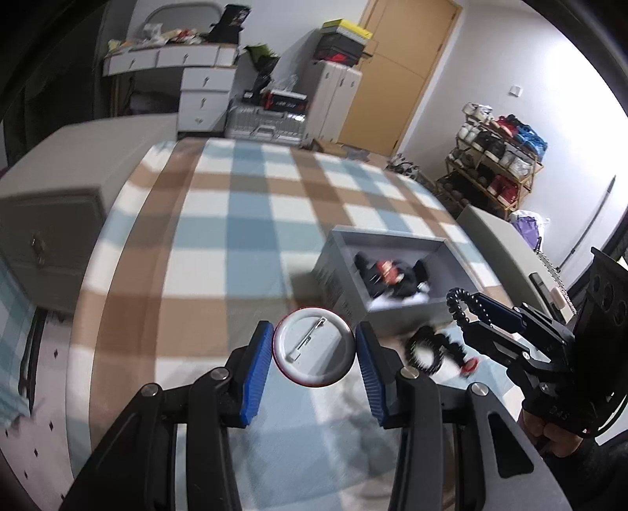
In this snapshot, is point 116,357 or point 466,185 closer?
point 116,357

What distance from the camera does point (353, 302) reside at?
0.20 m

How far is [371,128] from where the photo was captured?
6.784 ft

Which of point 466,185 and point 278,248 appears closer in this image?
point 278,248

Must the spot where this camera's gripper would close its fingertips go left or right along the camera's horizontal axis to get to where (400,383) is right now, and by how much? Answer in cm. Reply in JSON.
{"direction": "right", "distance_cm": 3.0}

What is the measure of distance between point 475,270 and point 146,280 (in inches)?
21.27

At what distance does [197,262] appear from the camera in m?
0.23

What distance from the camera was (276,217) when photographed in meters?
0.32

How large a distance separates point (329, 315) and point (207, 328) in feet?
0.41

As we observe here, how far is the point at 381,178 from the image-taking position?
56.9 cm

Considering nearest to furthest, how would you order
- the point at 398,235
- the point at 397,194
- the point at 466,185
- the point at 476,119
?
the point at 398,235 < the point at 397,194 < the point at 476,119 < the point at 466,185

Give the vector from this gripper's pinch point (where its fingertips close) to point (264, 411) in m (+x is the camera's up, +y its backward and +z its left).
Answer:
(-0.074, -0.029, 0.038)

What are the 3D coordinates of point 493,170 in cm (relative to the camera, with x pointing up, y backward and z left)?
(68.4, -122.9, -123.9)

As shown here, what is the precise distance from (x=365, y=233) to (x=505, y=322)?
0.548 feet

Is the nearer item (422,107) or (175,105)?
(175,105)

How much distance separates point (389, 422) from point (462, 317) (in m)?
0.11

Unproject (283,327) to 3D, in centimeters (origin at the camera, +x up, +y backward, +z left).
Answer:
(-2.9, -11.8, 1.6)

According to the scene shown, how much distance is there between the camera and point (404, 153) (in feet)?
7.51

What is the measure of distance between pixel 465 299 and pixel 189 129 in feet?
5.80

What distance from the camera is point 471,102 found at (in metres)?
1.36

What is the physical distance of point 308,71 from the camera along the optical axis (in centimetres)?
137.6

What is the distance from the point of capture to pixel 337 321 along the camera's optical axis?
123 mm

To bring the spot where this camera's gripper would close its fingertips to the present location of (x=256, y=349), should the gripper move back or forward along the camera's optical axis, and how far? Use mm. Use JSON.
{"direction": "back", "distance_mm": 37}

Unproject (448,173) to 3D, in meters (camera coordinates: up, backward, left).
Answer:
(0.769, -1.622, -1.073)

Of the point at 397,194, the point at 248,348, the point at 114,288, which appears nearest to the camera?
the point at 248,348

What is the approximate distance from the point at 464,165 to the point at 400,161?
0.77 m

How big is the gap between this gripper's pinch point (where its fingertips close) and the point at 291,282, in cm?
13.0
